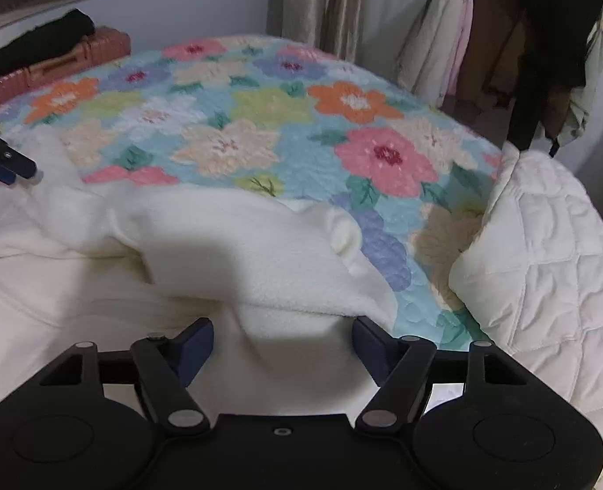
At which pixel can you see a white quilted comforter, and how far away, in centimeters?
[542,252], 26.4 centimeters

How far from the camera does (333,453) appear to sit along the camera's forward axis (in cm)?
4.9

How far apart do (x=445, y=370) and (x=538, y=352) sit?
25.4 cm

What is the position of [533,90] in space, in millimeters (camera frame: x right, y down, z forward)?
(648, -429, 674)

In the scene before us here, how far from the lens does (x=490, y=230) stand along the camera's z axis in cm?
27.7

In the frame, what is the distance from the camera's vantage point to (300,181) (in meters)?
0.399

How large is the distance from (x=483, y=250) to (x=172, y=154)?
403mm

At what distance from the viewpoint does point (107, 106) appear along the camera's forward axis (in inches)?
20.69

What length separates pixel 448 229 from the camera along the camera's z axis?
0.368m

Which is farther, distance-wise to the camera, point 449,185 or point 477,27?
point 477,27

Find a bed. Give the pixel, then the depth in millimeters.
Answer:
(270, 120), 496 millimeters

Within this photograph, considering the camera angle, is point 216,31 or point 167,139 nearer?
point 167,139

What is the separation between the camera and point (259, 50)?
720 millimetres

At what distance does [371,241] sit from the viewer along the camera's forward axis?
341mm

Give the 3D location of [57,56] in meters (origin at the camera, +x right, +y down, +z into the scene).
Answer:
(-0.632, -0.510, 0.586)

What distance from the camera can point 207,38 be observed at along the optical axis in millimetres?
792

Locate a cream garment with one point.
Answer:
[68, 296]

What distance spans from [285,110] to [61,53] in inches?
26.44

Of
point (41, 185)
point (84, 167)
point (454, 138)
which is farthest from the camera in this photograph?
point (454, 138)

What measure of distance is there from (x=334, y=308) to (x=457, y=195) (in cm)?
34.9
